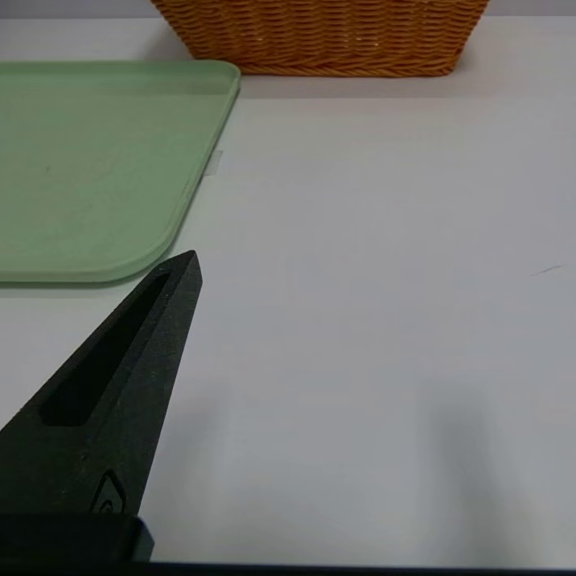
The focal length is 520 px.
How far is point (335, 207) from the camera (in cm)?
30.8
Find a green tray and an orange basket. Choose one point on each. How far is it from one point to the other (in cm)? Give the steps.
Green tray: pixel (18, 166), depth ~ 34.3 cm
Orange basket: pixel (283, 35), depth ~ 41.4 cm
Gap in the image plane ~ 20.5 cm
Depth gap = 41.4 - 34.3 = 7.1 cm
Straight-line distance = sqrt(gap in the image plane**2 + depth gap**2) = sqrt(20.5**2 + 7.1**2) = 21.7 cm
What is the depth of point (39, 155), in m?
0.353
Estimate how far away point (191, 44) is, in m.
0.428
